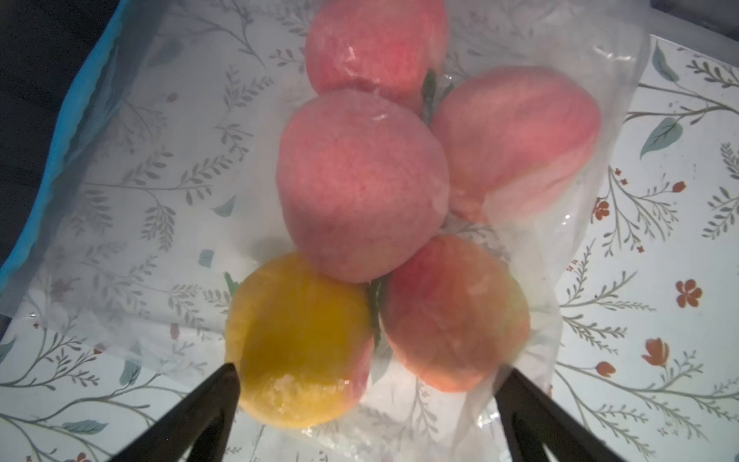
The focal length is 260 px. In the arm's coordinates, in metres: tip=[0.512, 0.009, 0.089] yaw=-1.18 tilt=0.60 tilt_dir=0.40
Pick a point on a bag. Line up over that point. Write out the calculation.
Bag: at (327, 225)
Spot straight below the gripper: (370, 359)
Offset right in the image: about -0.017 m
Offset up in the image: about 0.053 m
Image right, in the arm's axes = (cos(yaw), sin(yaw)) = (cos(-1.18), sin(-1.18)) = (0.381, -0.925)
Image up, in the arm's axes = (-sin(yaw), cos(yaw)) = (0.925, 0.381)
Move = offset right * image right + offset up * image up = -0.017 * (0.381, -0.925) + 0.053 * (0.925, 0.381) = (0.043, 0.036) m
Goal = tip + move = (0.512, 0.009) + (0.043, 0.036) = (0.555, 0.045) m
Length of the move = sqrt(0.043^2 + 0.036^2) = 0.056 m
Lined up to begin with (within 0.02 m)? 0.056 >= 0.02, so no
